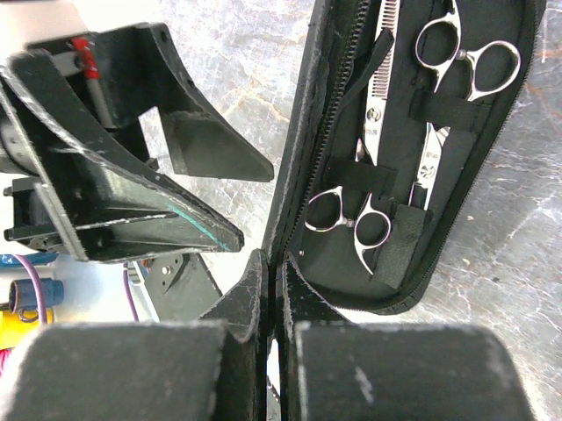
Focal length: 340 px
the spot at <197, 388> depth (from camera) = 0.031 m
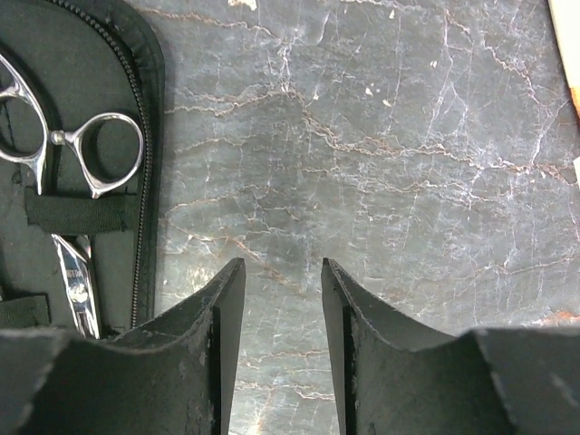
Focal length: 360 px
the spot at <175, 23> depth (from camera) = 0.136 m
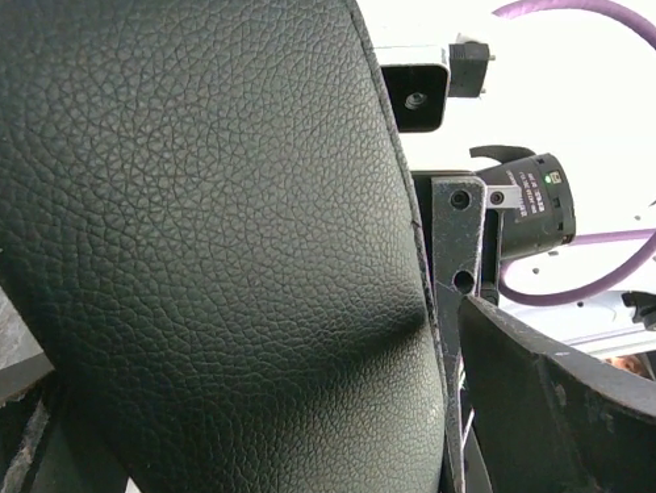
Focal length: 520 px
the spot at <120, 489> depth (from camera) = 0.116 m
